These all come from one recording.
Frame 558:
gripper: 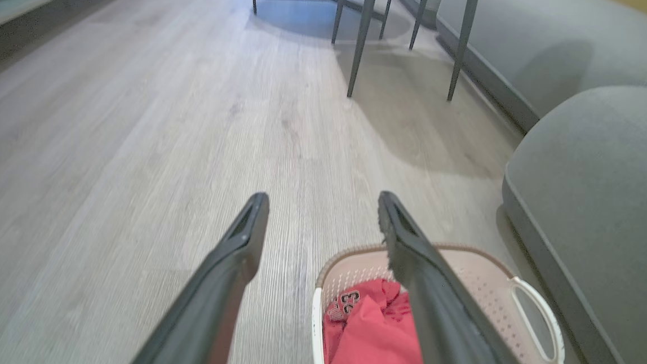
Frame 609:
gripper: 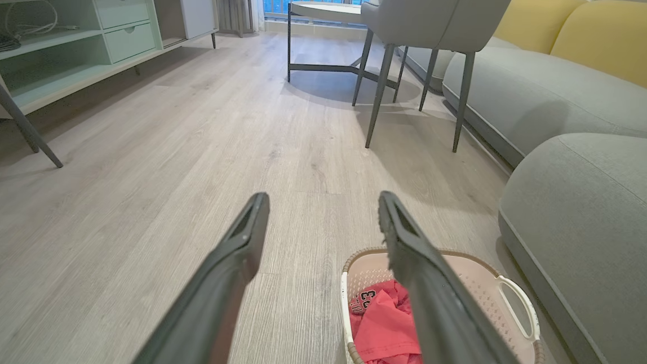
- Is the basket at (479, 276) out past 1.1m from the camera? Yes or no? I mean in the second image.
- no
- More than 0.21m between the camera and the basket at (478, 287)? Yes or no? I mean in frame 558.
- yes
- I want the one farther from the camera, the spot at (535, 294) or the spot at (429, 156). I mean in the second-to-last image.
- the spot at (429, 156)
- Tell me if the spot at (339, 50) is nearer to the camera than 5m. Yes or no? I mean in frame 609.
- yes
